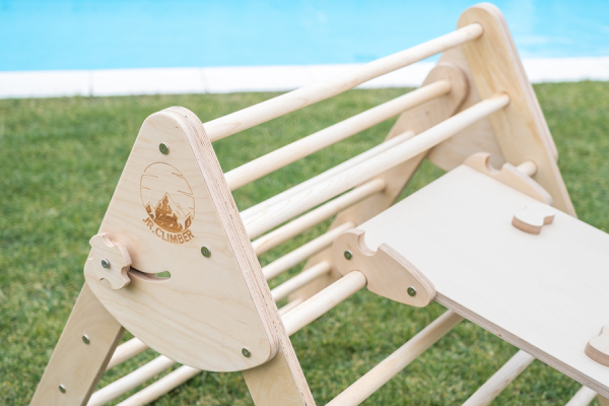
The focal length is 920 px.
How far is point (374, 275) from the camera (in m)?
1.42
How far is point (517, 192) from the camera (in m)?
1.66
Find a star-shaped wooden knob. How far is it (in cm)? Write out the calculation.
Position in the image: (110, 261)
Edge pixels: (95, 235), (124, 286)
Span in pixels = √((124 − 95)² + (286 − 235)²) = 59 px
True span ≈ 8.1 cm
Distance = focal length × true span / span in pixels = 920 × 8.1 / 59 = 126.3 cm
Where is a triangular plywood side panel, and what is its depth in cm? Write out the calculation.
Position in the image: (175, 244)
Edge pixels: (146, 120), (217, 369)
Span in pixels = √((217 − 146)² + (369 − 120)²) = 259 px
True span ≈ 34.3 cm
Distance = focal length × true span / span in pixels = 920 × 34.3 / 259 = 121.8 cm
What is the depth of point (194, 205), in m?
1.18
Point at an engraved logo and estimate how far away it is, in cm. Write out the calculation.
Position in the image: (167, 203)
Edge pixels: (156, 162), (179, 243)
Span in pixels = √((179 − 156)² + (243 − 162)²) = 84 px
True span ≈ 10.9 cm
Distance = focal length × true span / span in pixels = 920 × 10.9 / 84 = 119.4 cm
